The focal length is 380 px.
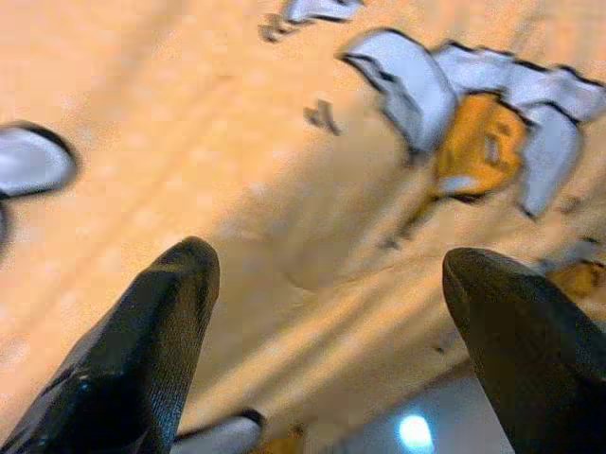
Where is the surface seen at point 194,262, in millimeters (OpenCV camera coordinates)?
(-23, 8, 83)

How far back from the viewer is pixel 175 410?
0.243ft

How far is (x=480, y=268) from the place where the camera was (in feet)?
0.287

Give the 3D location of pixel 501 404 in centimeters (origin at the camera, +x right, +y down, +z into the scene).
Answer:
(4.1, 3.7, 7.9)

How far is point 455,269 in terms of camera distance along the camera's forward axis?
0.319 feet

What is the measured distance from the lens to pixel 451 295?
100mm

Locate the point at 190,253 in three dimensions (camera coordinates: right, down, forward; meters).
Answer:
(-0.026, 0.006, 0.089)

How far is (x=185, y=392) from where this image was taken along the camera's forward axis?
82 mm

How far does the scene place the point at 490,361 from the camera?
0.083 metres

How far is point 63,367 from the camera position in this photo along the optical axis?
6.0cm

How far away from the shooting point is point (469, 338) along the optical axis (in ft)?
0.300

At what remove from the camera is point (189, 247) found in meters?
0.094
